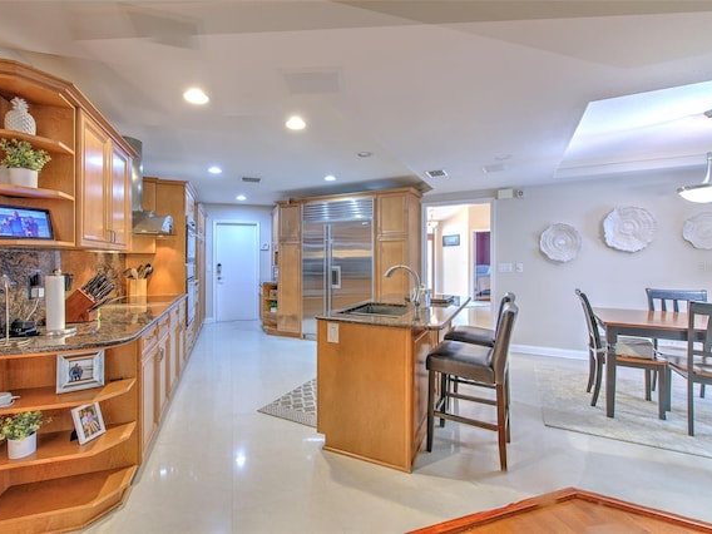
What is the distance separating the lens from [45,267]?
217 centimetres

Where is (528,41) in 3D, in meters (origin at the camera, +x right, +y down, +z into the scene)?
(0.82, -1.07, 1.68)

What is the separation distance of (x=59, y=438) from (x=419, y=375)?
2.10 metres

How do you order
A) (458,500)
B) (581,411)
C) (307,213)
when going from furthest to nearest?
(307,213) > (581,411) > (458,500)

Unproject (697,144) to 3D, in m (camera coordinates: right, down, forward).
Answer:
(3.55, -1.27, 3.74)

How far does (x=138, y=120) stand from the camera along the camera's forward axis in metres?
2.72

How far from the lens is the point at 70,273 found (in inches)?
97.7

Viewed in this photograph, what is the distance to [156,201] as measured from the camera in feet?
13.6

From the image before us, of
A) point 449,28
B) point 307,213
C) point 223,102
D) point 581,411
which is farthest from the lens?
point 307,213

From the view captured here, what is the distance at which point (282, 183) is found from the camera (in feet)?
16.9

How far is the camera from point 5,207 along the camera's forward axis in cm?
165

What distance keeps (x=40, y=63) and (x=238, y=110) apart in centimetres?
113

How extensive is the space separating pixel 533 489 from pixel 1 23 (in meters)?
3.61

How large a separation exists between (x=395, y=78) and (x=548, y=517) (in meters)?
2.18

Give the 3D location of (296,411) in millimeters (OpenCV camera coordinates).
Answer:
(-521, 1255, 2962)

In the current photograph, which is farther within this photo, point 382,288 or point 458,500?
point 382,288

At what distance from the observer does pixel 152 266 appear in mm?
4064

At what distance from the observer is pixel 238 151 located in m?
3.54

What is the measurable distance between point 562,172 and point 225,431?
185 inches

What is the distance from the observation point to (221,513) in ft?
5.77

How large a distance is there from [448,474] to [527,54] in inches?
94.2

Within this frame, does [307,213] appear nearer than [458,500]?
No

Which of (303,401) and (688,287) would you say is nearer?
(303,401)
